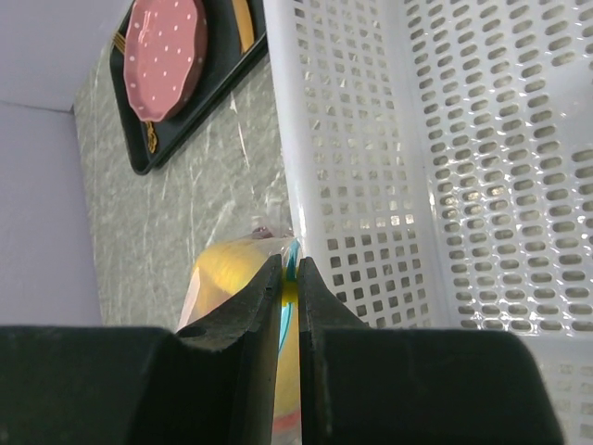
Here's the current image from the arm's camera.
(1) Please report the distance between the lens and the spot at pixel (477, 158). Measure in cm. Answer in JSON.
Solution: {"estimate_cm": 24.0}
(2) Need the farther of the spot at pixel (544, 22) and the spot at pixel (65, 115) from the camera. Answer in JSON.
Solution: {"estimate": "spot at pixel (65, 115)"}
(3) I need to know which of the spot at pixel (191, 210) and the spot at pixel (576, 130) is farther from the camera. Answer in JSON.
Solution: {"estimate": "spot at pixel (191, 210)"}
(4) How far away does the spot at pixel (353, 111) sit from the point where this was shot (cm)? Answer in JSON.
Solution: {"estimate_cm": 24.5}
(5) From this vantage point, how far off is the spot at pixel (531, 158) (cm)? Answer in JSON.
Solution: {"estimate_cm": 21.9}
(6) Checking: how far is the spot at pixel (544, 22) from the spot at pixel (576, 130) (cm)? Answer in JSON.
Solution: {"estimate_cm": 6.7}
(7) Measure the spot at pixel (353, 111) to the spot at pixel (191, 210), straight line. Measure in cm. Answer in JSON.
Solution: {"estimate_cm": 30.4}
